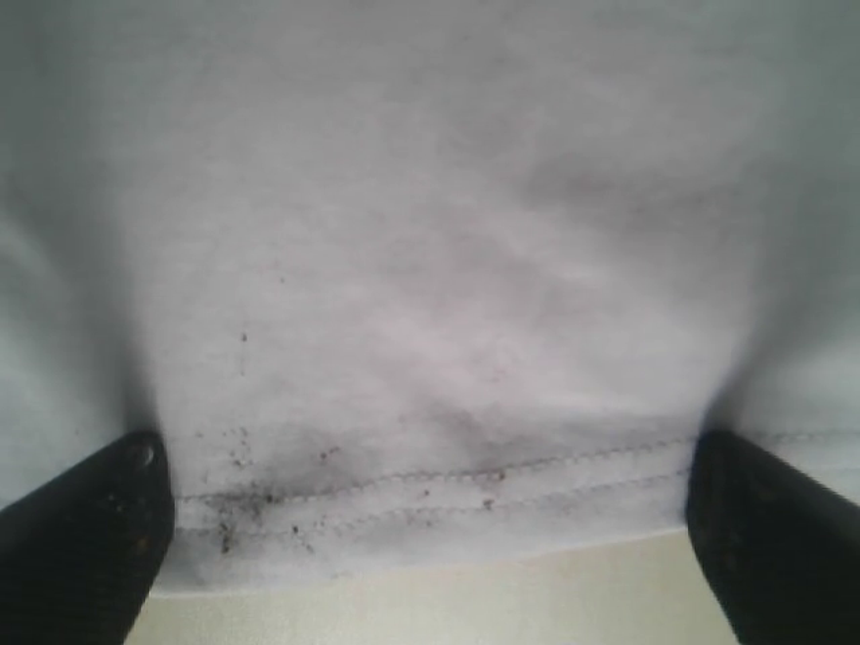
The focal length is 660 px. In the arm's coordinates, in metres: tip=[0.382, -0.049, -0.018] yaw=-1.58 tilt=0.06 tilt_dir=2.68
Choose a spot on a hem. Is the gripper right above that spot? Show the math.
Hem: at (461, 501)
Spot straight below the gripper: (436, 472)
Gap right in the image ≈ 0.005 m
Gap up in the image ≈ -0.006 m
Image right, in the arm's axes = (cos(yaw), sin(yaw)) = (cos(-1.58), sin(-1.58)) = (-0.009, -1.000)
Image up, in the arm's axes = (-sin(yaw), cos(yaw)) = (1.000, -0.009)
Move = gap right × image right + gap up × image up = 0.005 × (-0.009, -1.000) + (-0.006) × (1.000, -0.009) = (-0.006, -0.005) m
Target = tip + move = (0.382, -0.049) + (-0.006, -0.005) = (0.376, -0.054) m
Distance to move = √((-0.006)² + (-0.005)²) = 0.008 m
Lined up (within 0.02 m)? 0.008 < 0.02, so yes
